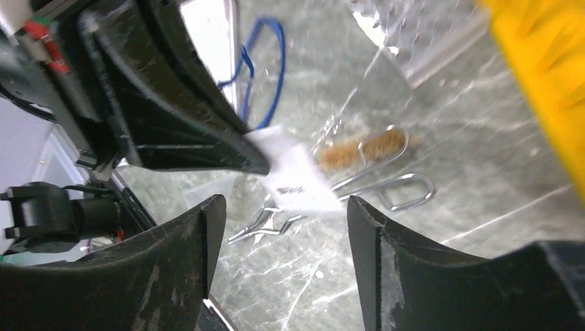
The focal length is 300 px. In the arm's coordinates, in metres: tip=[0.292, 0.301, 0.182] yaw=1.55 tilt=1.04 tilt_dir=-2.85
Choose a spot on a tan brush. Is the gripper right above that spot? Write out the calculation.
Tan brush: pixel (340, 155)
Going straight down, the gripper lands at: (327, 199)
Error right in the image ≈ -0.034 m (measured parallel to the ground, though from here the point appears right of the landing spot)
Error up in the image ≈ 0.043 m
Image right, in the arm's axes = (cos(yaw), sin(yaw)) = (cos(1.55), sin(1.55)) = (0.021, 1.000)
Image up, in the arm's axes = (-sin(yaw), cos(yaw)) = (-1.000, 0.021)
Move = error right × image right + error up × image up = -0.034 × (0.021, 1.000) + 0.043 × (-1.000, 0.021) = (-0.044, -0.033) m
New position = tip + move = (0.292, 0.301) + (-0.044, -0.033) = (0.248, 0.268) m
Distance to move = √((-0.044)² + (-0.033)²) = 0.055 m
Lined up (within 0.02 m)? 0.055 ≥ 0.02, so no
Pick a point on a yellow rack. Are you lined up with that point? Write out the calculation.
Yellow rack: pixel (537, 25)
Going straight down, the gripper lands at: (327, 199)
Error right in the image ≈ 0.135 m
Error up in the image ≈ 0.133 m
Image right, in the arm's axes = (cos(yaw), sin(yaw)) = (cos(1.55), sin(1.55)) = (0.021, 1.000)
Image up, in the arm's axes = (-sin(yaw), cos(yaw)) = (-1.000, 0.021)
Move = error right × image right + error up × image up = 0.135 × (0.021, 1.000) + 0.133 × (-1.000, 0.021) = (-0.130, 0.138) m
New position = tip + move = (0.292, 0.301) + (-0.130, 0.138) = (0.162, 0.439) m
Distance to move = √((-0.130)² + 0.138²) = 0.190 m
Lined up (within 0.02 m)? 0.190 ≥ 0.02, so no
